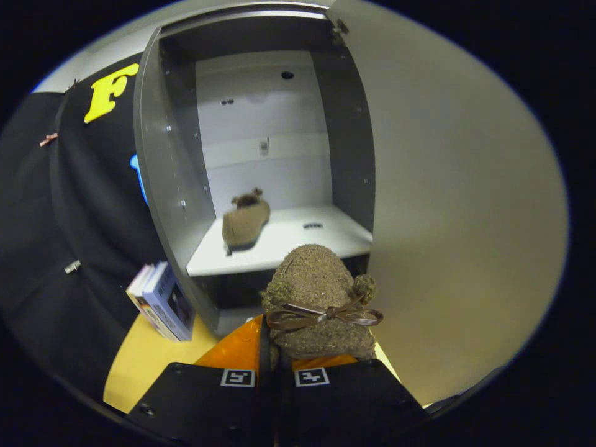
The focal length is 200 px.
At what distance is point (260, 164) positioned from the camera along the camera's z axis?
52.3 centimetres

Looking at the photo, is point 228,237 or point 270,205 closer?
point 228,237

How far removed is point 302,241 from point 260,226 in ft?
0.293

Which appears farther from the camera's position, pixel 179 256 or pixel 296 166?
pixel 296 166

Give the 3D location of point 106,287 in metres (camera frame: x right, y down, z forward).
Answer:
(-0.826, 0.314, 0.546)

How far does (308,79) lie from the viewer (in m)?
0.438

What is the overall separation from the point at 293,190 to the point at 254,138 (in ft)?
0.650

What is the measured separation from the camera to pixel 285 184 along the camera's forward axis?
1.839ft

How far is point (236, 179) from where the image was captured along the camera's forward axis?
20.64 inches

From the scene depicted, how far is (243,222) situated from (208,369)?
317mm

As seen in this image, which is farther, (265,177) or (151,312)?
(265,177)

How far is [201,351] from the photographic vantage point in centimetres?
38.8

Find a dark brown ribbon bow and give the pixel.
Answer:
(324, 315)

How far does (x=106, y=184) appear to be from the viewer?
0.484 meters

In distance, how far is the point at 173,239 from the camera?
28.7 centimetres

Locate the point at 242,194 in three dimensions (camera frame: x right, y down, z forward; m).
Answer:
(-0.153, -0.093, 0.546)

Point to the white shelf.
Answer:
[301,238]

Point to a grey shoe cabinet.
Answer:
[166,186]

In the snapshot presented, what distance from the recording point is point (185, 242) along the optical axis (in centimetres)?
33.2

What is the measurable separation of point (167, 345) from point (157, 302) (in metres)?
0.224
